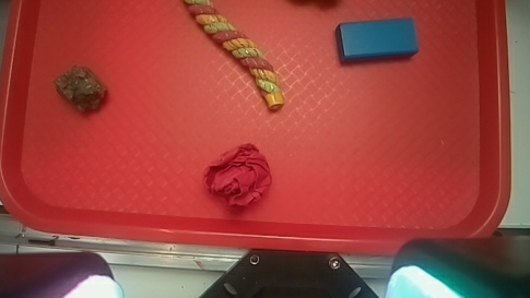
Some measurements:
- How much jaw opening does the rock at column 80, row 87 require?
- About 38 mm across.
